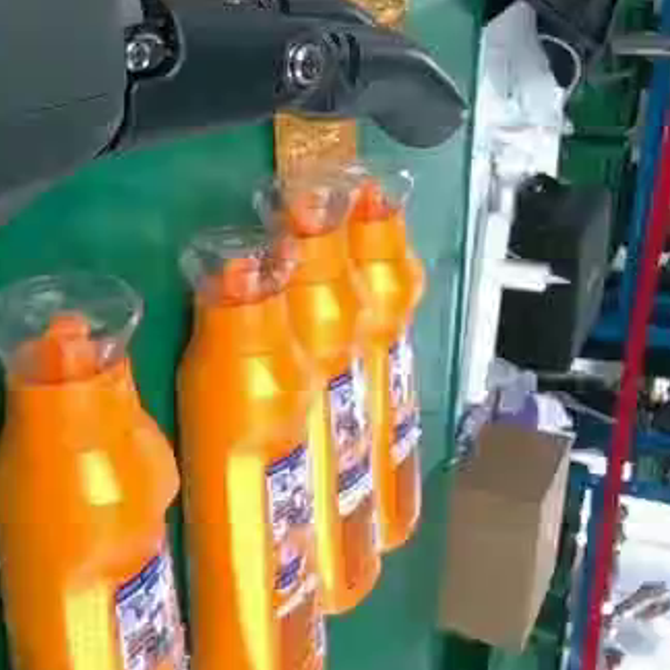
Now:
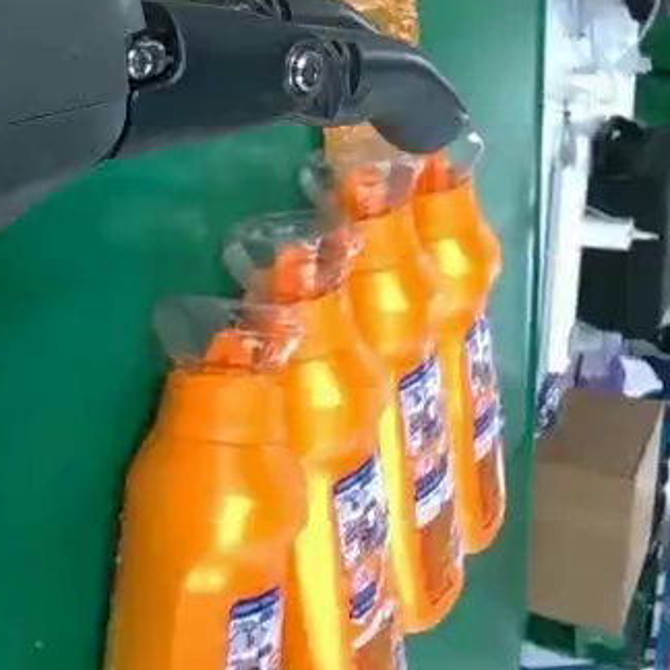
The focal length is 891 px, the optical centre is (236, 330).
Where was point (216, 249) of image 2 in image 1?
[173, 255]
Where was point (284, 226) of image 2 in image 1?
[233, 238]
